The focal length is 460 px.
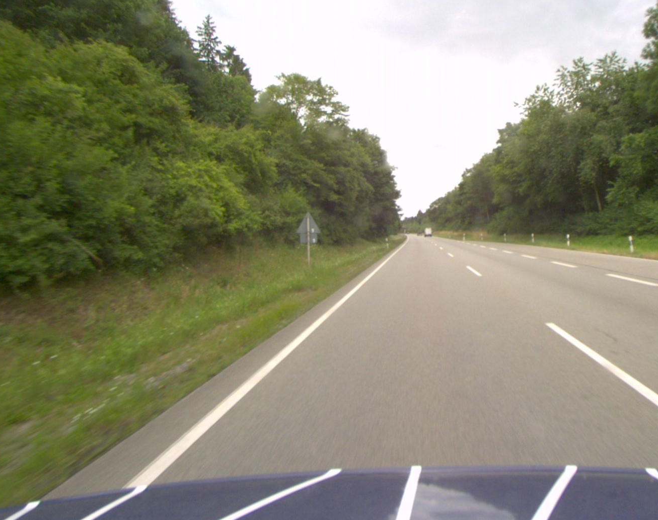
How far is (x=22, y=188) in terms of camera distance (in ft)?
27.8

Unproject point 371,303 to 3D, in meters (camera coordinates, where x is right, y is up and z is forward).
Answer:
(1.12, -1.02, 10.85)

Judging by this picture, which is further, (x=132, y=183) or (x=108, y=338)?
(x=132, y=183)

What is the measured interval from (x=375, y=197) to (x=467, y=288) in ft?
162

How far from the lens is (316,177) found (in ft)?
105

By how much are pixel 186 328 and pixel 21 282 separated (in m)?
2.61

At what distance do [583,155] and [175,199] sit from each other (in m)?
39.2

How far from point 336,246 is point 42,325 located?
2820cm

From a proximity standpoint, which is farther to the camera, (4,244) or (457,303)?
(457,303)

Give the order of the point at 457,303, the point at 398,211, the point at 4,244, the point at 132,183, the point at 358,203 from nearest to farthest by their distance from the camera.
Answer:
1. the point at 4,244
2. the point at 457,303
3. the point at 132,183
4. the point at 358,203
5. the point at 398,211

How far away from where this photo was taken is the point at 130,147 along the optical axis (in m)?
13.1

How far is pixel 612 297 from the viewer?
376 inches

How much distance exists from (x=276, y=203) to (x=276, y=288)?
1203 cm

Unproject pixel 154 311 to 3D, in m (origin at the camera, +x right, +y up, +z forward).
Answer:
(-3.56, -1.07, 10.87)

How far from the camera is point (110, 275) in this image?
1192 centimetres

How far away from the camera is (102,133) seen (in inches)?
467

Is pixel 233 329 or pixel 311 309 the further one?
pixel 311 309

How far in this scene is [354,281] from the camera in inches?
636

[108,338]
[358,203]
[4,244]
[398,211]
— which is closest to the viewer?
[4,244]

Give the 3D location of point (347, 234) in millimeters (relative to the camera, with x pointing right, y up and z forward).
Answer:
(2001, 2166, 39150)

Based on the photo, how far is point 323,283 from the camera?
14.9 meters

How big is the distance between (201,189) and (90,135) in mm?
3078

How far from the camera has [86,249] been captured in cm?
1006
